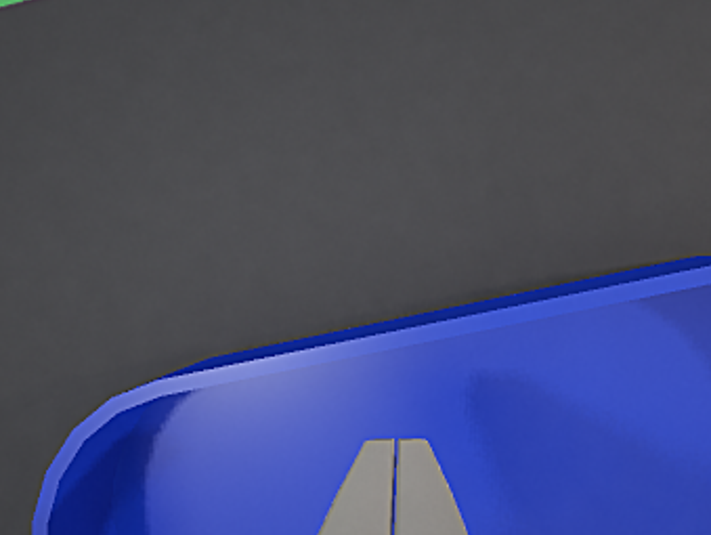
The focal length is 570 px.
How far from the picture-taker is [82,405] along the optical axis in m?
0.21

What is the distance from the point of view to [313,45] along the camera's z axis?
19.0 centimetres

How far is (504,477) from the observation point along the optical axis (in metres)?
0.18

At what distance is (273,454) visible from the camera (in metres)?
0.19

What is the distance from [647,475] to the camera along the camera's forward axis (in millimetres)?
171

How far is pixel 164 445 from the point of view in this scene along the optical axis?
0.20 metres

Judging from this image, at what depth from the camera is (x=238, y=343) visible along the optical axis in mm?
199

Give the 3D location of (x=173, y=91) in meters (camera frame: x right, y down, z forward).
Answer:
(-0.064, -0.062, 0.201)

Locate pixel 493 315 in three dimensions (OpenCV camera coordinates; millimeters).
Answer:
(37, 13, 149)

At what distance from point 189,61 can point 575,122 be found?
0.13 m

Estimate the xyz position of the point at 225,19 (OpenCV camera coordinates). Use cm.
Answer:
(-4.5, -8.7, 19.6)

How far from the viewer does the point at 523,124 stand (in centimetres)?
17.7

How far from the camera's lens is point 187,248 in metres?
0.20
